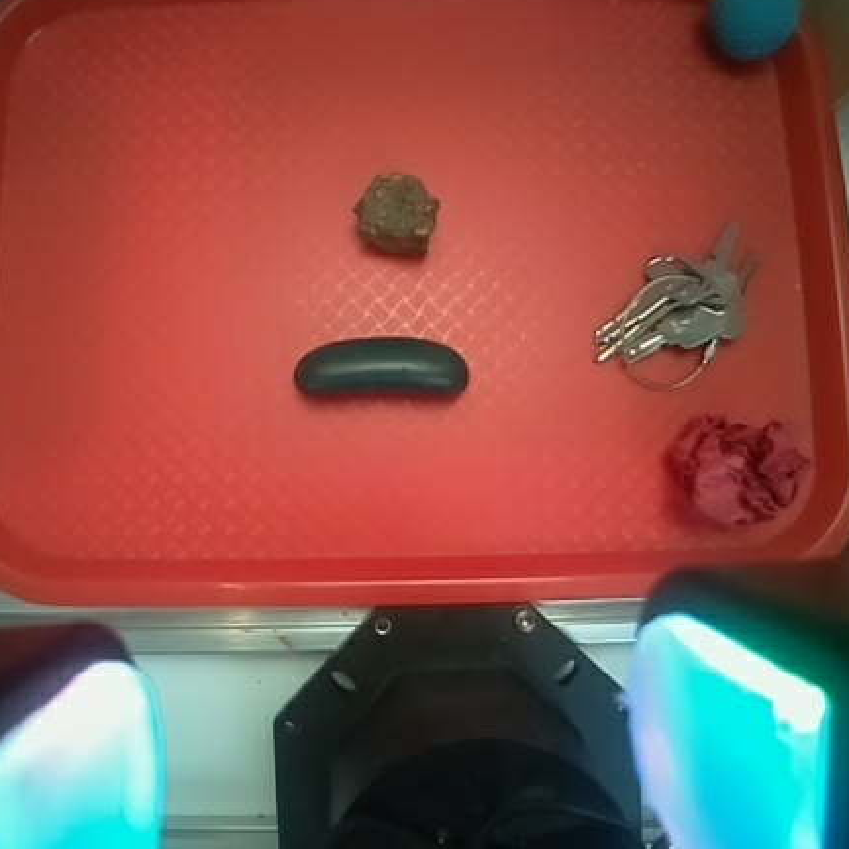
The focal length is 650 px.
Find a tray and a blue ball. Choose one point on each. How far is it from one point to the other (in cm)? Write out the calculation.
Tray: at (179, 122), depth ~ 30.5 cm
Blue ball: at (753, 8), depth ~ 28.3 cm
Difference in the image plane ~ 27.6 cm
Depth difference = 30.5 - 28.3 = 2.2 cm
Straight-line distance = sqrt(difference in the image plane**2 + depth difference**2) = sqrt(27.6**2 + 2.2**2) = 27.7 cm
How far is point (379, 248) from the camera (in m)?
0.300
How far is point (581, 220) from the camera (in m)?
0.301
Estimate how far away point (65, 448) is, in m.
0.293
